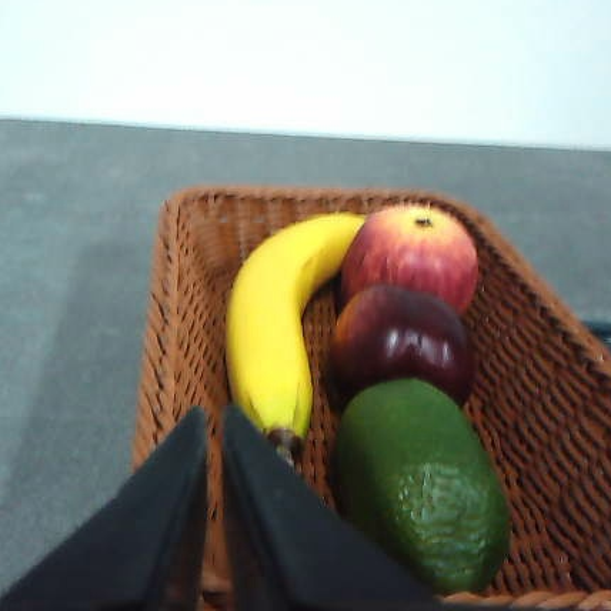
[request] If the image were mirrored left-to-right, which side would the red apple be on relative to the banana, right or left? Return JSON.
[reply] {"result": "left"}
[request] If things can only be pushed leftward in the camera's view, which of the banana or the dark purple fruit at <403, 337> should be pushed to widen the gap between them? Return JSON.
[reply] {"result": "the banana"}
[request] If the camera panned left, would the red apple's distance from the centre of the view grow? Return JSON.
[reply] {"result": "yes"}
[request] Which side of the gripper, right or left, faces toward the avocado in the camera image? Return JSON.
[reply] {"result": "right"}
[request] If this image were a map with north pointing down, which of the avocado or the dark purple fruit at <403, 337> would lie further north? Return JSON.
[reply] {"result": "the avocado"}
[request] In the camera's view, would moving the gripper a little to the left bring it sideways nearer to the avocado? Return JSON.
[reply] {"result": "no"}
